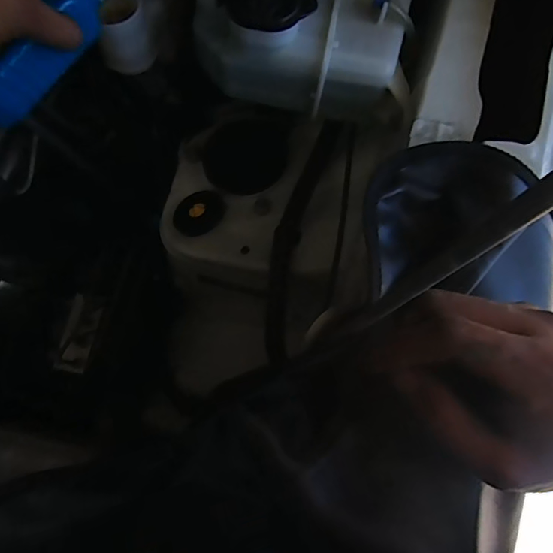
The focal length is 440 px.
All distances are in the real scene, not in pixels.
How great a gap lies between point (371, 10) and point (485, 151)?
0.131 metres

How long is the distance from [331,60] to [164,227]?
0.809 ft

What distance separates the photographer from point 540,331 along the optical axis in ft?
0.670

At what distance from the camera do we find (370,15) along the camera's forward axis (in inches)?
12.18

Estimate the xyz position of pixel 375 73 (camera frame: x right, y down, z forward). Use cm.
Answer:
(7.3, -15.1, 31.5)

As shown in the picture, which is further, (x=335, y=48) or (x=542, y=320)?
(x=335, y=48)

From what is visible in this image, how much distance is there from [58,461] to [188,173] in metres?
0.314

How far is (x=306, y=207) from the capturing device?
426 millimetres

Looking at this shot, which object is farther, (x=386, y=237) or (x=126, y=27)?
(x=126, y=27)

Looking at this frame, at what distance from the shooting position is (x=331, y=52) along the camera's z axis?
1.003 feet

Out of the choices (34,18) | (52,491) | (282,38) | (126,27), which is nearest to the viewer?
(34,18)

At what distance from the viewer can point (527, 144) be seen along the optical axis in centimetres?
29.2

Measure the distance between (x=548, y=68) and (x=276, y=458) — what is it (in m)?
0.297

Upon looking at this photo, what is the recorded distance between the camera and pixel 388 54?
314mm

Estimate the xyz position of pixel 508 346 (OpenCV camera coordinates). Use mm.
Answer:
(100, 29, 196)

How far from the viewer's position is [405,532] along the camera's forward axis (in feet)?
0.832

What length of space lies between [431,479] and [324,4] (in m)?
0.321

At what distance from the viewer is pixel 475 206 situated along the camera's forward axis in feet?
0.935

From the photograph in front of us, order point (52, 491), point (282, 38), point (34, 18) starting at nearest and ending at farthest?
point (34, 18) → point (52, 491) → point (282, 38)

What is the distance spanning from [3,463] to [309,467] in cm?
30.2

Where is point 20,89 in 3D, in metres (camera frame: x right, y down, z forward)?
(-0.182, -0.134, 0.297)

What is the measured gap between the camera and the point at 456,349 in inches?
7.87
